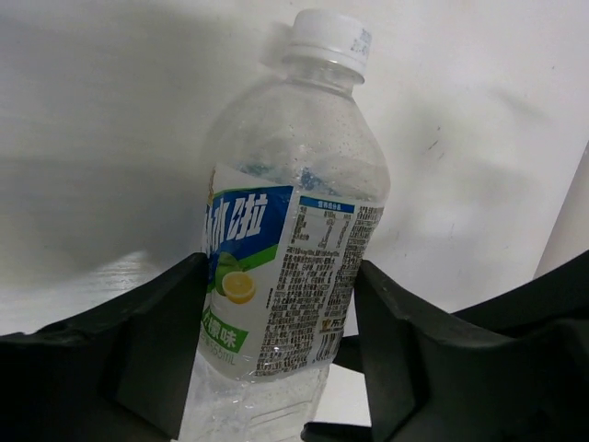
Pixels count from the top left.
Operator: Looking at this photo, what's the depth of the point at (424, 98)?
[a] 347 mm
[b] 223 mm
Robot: b
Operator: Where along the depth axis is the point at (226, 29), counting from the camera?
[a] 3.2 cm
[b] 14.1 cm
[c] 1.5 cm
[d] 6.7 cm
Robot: b
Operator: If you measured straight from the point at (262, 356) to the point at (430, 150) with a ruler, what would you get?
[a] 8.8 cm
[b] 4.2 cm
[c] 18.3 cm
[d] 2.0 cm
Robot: c
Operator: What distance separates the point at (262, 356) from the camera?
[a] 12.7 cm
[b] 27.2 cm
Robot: a
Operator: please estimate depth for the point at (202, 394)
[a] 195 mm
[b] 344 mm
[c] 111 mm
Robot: a
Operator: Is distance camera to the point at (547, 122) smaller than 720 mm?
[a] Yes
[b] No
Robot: a
